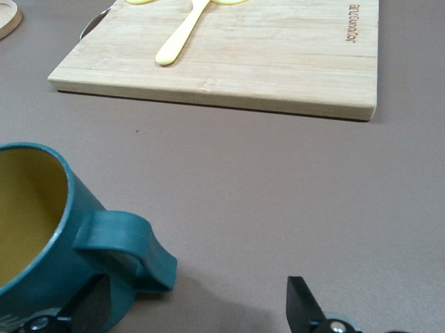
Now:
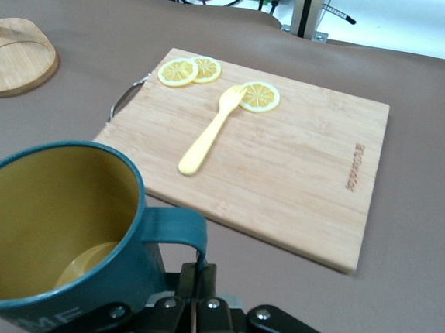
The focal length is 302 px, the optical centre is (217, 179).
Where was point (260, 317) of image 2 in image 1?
on the gripper
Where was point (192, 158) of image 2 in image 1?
[168, 49]
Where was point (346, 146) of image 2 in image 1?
[338, 9]
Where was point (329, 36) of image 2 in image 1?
out of view
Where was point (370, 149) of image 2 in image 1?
[366, 6]
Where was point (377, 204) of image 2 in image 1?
[386, 55]
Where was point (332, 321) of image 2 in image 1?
[360, 166]
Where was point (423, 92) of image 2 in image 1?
out of view
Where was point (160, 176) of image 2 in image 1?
[136, 73]
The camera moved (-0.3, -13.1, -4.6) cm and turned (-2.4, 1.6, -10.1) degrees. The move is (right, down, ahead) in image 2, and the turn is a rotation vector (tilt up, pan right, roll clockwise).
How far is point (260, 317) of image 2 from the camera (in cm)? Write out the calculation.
In image 1: it moves with the camera, so can't triangulate
Estimated depth ≈ 10.8 cm
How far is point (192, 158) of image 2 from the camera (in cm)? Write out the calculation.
In image 1: (168, 49)
Lens distortion: small
With the camera's turn undone = (168, 49) rotated by (2.4, -1.6, 10.1) degrees = (184, 26)
Parallax in y = 26 - 158 = -132 px
Pixels from centre = 26 - 179 = -153 px
Depth = (focal length * move down - pixels from centre * move ahead) / parallax = (302 * (-13.1) - (-153) * (-4.6)) / (-132) = (-3956.2 - 703.8) / (-132) = -4660 / (-132) = 35.3 cm
